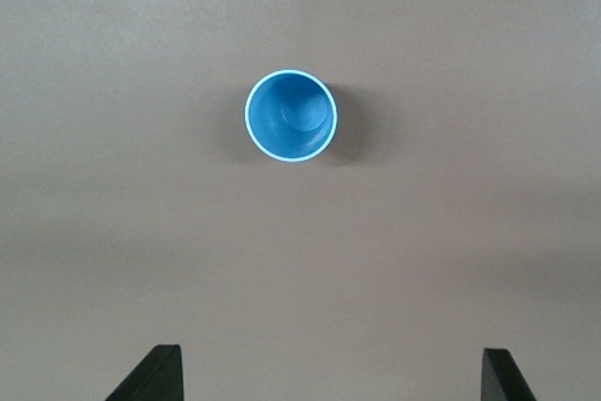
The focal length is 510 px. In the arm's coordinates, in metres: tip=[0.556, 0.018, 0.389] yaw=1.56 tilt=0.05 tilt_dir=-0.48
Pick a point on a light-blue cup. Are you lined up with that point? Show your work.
Light-blue cup: pixel (290, 108)
Going straight down, the gripper lands at: (366, 169)
Gap right in the picture ≈ -0.077 m
Gap up in the picture ≈ 0.066 m
Picture right, in the arm's axes = (cos(yaw), sin(yaw)) = (cos(1.56), sin(1.56)) = (0.011, 1.000)
Picture up, in the arm's axes = (-sin(yaw), cos(yaw)) = (-1.000, 0.011)
Move = gap right × picture right + gap up × picture up = -0.077 × (0.011, 1.000) + 0.066 × (-1.000, 0.011) = (-0.067, -0.076) m
New position = tip + move = (0.556, 0.018) + (-0.067, -0.076) = (0.489, -0.058) m
Distance to move = √((-0.067)² + (-0.076)²) = 0.101 m
Lined up (within 0.02 m)? 0.101 ≥ 0.02, so no
